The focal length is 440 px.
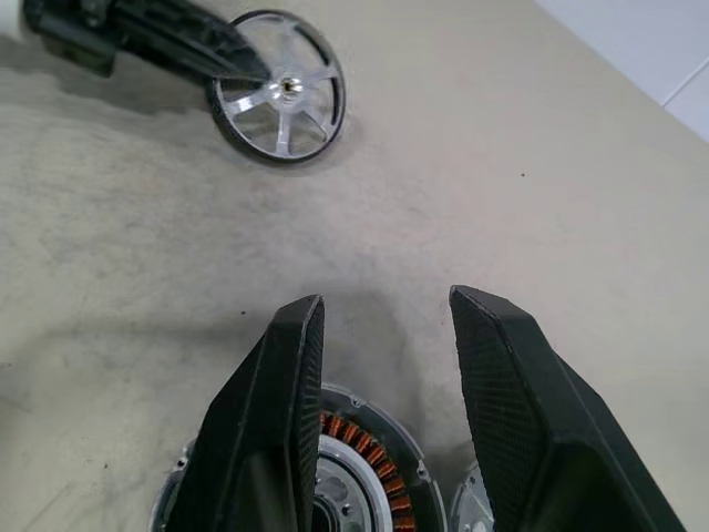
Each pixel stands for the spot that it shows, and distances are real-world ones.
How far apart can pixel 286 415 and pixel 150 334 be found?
0.459 ft

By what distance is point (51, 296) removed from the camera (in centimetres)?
17.6

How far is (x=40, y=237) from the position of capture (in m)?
0.188

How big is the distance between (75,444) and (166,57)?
0.176 metres

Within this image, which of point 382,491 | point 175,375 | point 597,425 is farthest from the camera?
point 175,375

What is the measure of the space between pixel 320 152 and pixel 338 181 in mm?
22

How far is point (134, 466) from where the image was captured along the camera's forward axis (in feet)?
0.501

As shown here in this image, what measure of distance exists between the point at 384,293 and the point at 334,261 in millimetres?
32

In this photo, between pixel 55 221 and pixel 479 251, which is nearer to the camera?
pixel 55 221

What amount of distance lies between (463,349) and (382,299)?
0.136 metres

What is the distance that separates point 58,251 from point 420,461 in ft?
0.562

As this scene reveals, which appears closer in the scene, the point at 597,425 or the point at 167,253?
the point at 597,425

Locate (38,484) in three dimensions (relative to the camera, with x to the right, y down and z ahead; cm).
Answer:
(-10.2, 7.1, 14.2)

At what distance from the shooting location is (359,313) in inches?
8.60

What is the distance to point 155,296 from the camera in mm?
191

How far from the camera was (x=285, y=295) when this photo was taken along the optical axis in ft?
0.695

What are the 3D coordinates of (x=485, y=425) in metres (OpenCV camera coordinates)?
(0.024, 0.028, 0.077)

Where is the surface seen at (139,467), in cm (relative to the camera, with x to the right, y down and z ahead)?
(-7.4, 7.1, 15.3)

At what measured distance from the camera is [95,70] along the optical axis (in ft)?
0.714

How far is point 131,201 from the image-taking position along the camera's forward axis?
0.697 feet

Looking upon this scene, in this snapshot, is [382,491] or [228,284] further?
[228,284]

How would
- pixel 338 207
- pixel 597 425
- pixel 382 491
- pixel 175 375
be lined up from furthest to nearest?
1. pixel 338 207
2. pixel 175 375
3. pixel 382 491
4. pixel 597 425

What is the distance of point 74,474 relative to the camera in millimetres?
146
